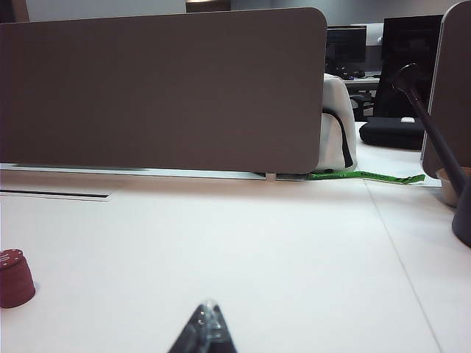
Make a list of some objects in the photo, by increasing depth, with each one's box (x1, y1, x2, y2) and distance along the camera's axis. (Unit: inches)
1. dark red container: [0, 249, 35, 308], 14.8 in
2. beige cup: [436, 167, 471, 207], 23.4 in
3. brown desk divider panel: [422, 1, 471, 178], 24.6 in
4. brown desk divider panel: [0, 8, 326, 174], 26.7 in
5. white bag: [314, 74, 357, 173], 29.3 in
6. green lanyard: [307, 171, 425, 185], 29.4 in
7. black case: [359, 118, 424, 150], 38.2 in
8. black computer monitor: [382, 15, 443, 62], 112.4 in
9. black office chair: [350, 92, 375, 121], 135.2 in
10. black computer monitor: [326, 26, 366, 63], 144.6 in

